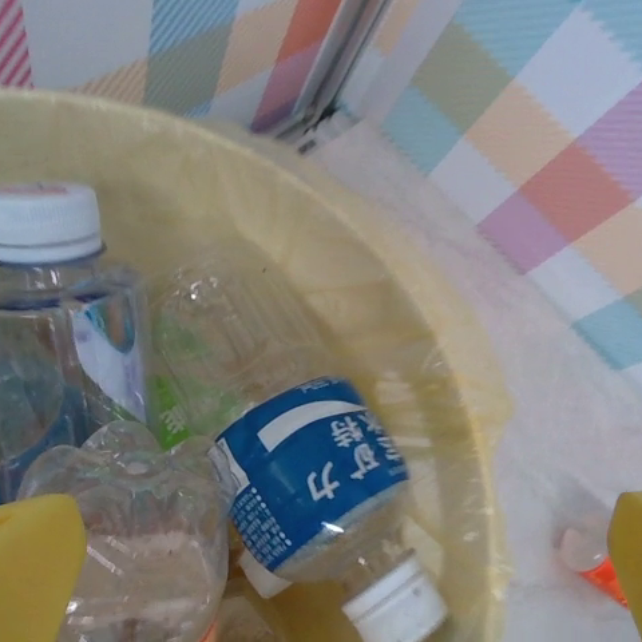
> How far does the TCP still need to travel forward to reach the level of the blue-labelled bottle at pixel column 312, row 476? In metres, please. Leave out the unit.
0.062
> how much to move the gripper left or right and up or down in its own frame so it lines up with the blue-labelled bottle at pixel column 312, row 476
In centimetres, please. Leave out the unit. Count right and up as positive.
-1.0, -4.6
